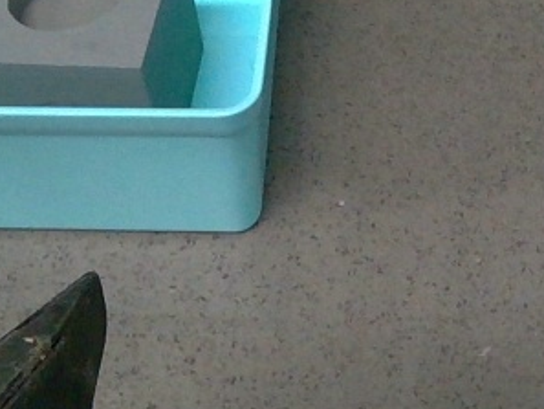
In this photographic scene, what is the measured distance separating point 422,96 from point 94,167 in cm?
18.1

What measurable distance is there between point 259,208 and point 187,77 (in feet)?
0.282

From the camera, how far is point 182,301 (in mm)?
331

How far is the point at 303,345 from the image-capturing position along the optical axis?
0.316 meters

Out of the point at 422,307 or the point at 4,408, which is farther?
the point at 422,307

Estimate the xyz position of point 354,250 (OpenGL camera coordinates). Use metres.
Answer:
(0.038, -0.021, -0.338)

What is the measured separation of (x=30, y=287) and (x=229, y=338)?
0.311 ft

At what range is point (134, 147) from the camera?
0.282 meters

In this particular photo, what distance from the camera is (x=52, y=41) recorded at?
31.0cm

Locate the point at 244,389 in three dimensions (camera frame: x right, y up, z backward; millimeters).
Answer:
(-11, -75, -308)

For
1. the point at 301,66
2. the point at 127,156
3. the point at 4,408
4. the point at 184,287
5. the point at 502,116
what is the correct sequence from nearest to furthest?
the point at 4,408 → the point at 127,156 → the point at 184,287 → the point at 502,116 → the point at 301,66

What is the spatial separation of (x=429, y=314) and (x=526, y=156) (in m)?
0.102

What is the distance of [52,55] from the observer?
0.305 m

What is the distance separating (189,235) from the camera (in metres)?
0.349

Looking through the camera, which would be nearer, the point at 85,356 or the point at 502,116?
the point at 85,356

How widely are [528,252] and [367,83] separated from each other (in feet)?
0.417

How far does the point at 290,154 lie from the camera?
0.371 m

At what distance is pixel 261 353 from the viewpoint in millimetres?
316

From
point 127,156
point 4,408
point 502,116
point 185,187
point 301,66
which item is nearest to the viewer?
point 4,408

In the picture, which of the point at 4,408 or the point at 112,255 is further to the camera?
the point at 112,255

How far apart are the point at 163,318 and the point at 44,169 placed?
8.2 centimetres

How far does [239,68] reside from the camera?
403 millimetres

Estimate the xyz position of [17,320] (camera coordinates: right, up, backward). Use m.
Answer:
(-0.110, -0.049, -0.333)
